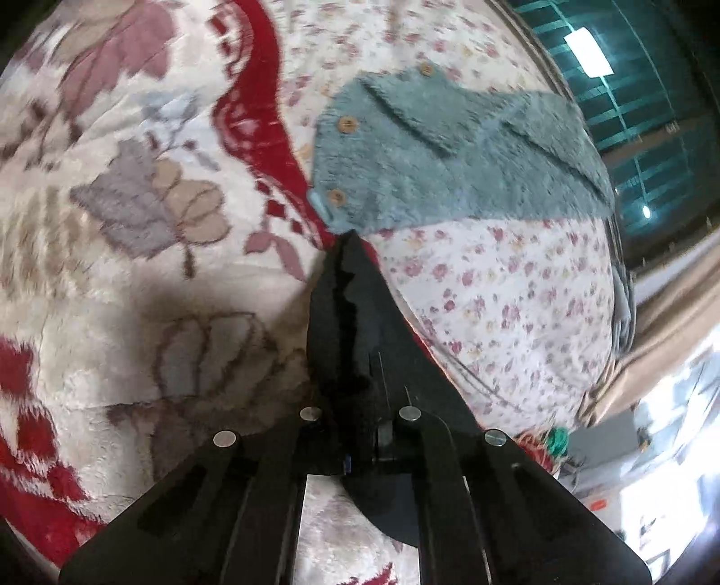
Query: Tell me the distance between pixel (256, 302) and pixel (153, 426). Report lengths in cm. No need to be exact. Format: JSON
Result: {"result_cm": 11}
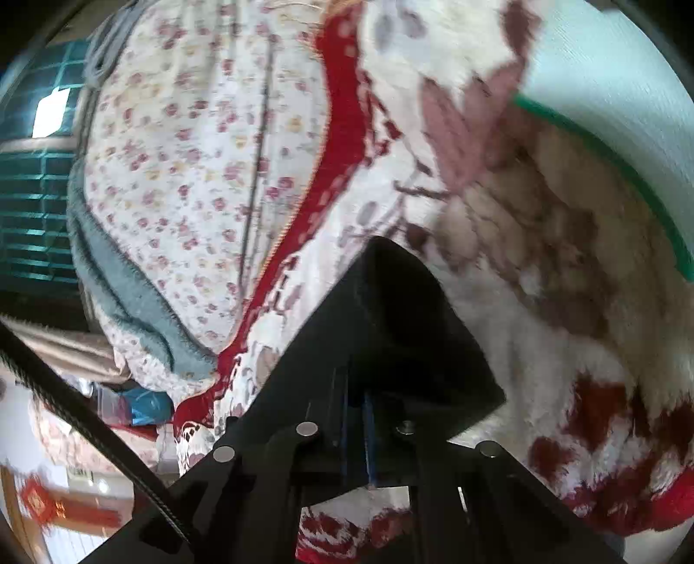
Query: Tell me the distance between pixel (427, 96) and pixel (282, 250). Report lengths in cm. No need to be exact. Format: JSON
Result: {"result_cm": 34}
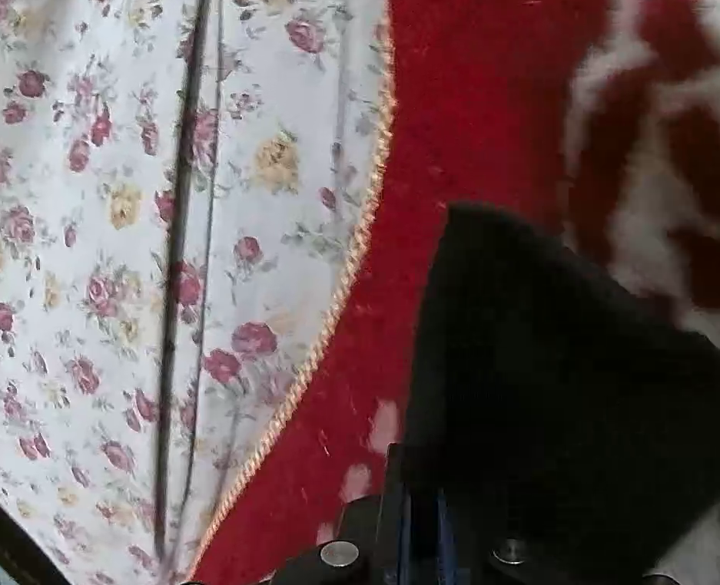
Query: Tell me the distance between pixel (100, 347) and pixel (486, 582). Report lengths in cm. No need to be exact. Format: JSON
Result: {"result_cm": 27}
